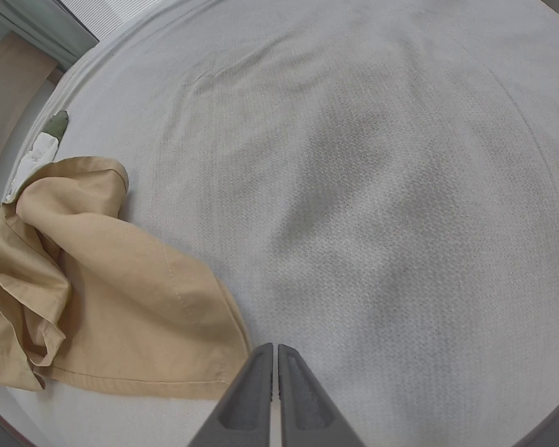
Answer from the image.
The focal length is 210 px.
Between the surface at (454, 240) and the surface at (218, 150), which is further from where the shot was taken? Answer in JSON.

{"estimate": "surface at (218, 150)"}

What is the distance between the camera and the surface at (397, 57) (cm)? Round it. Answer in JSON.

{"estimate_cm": 13}

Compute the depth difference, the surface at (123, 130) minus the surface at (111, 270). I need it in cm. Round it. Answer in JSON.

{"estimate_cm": 11}

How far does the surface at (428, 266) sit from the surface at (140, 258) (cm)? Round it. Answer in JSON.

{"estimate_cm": 14}

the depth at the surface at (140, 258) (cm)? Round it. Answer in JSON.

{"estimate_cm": 9}

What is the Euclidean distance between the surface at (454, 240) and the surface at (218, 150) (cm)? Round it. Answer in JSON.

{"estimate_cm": 15}

